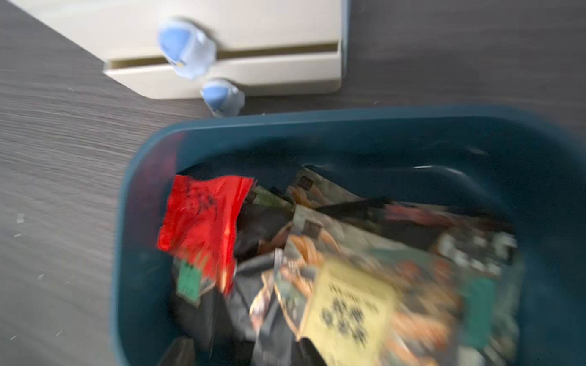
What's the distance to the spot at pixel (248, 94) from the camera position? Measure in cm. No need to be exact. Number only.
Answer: 22
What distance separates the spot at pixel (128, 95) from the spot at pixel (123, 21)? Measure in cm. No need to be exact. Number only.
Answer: 13
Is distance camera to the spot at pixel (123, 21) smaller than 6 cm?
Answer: No
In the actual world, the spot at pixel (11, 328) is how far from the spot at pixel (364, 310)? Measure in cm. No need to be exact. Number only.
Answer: 37
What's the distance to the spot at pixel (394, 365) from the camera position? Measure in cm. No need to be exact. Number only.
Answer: 14
